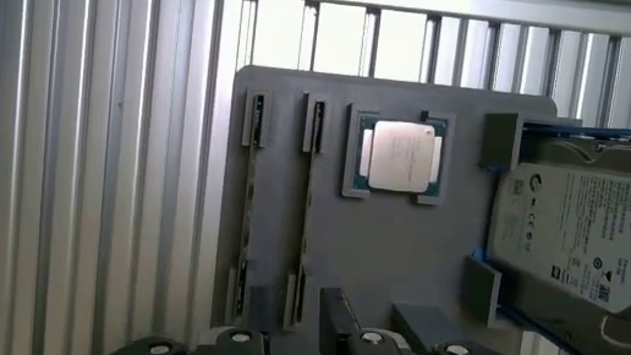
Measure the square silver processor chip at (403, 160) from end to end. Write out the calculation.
Physical span ≈ 4.2 cm
Edges: (400, 191), (407, 123)
Span in pixels = √((407 − 400)² + (191 − 123)²) = 68 px
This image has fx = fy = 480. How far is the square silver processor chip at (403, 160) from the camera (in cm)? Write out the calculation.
Distance = focal length × physical span / span in pixels = 480 × 4.2 / 68 = 29.6 cm
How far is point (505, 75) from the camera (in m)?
0.31
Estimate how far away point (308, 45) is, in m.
0.31
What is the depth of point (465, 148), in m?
0.31
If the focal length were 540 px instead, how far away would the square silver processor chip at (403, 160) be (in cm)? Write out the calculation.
Distance = focal length × physical span / span in pixels = 540 × 4.2 / 68 = 33.4 cm
